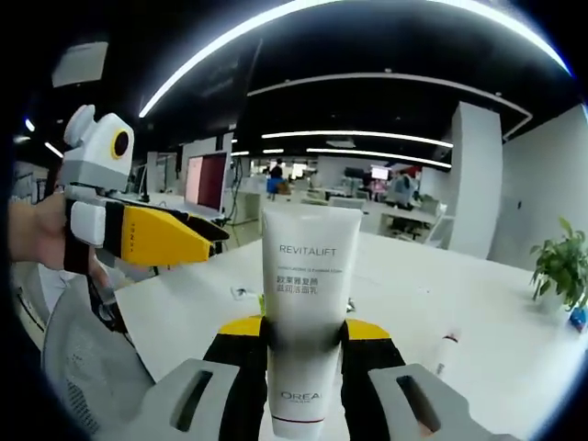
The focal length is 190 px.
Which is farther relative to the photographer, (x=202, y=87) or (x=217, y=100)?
(x=202, y=87)

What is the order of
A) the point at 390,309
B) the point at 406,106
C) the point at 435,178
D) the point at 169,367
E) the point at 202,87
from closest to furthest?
1. the point at 169,367
2. the point at 390,309
3. the point at 202,87
4. the point at 406,106
5. the point at 435,178

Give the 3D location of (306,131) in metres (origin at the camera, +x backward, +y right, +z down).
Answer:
(-4.998, 0.050, -2.730)

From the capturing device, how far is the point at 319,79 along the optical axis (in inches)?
96.55

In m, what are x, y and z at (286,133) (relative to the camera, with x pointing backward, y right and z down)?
(-5.145, -0.534, -2.757)

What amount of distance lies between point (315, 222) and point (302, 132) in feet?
18.629

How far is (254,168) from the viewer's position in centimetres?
559.1

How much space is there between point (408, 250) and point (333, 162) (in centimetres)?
556.2

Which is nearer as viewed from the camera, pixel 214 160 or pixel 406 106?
pixel 214 160

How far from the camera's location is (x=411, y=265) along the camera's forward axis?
0.711 meters

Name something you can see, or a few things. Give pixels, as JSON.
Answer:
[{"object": "mesh chair", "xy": [83, 367]}, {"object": "white table", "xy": [478, 312]}]

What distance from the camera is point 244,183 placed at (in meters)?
3.717

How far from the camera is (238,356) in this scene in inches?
2.60

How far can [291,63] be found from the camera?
2135 millimetres

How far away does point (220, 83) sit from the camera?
20.02 inches

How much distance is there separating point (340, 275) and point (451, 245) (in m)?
3.056

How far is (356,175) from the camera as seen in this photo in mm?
5675

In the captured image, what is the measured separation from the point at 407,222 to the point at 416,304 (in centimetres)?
339.8
